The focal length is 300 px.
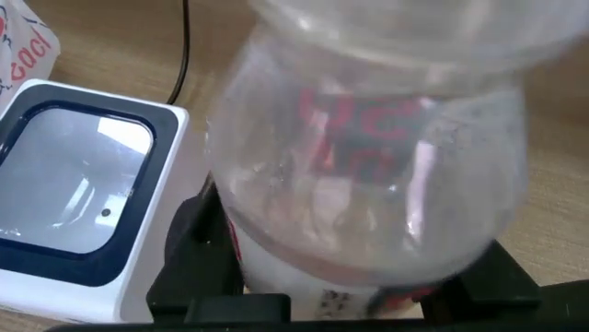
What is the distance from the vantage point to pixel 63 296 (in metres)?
0.127

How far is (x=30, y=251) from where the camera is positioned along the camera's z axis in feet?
0.446

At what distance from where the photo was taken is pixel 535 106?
11.53 inches

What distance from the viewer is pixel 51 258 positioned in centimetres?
13.4

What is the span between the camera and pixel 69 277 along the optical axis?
0.130 meters

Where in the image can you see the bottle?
(368, 166)

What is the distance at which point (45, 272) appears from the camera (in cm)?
13.1
